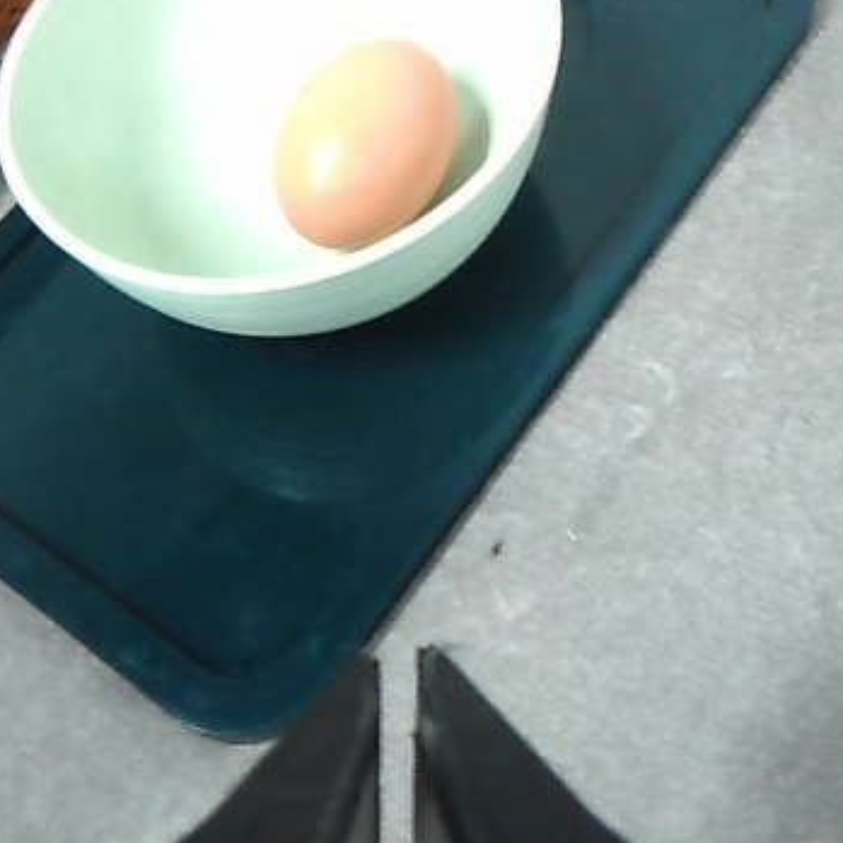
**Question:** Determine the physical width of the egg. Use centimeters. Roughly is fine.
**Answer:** approximately 4 cm

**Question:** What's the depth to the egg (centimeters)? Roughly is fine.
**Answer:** approximately 26 cm

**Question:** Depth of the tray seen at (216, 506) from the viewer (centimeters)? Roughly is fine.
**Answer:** approximately 27 cm

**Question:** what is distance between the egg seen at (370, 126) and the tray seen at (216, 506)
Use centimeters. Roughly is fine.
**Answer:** approximately 10 cm

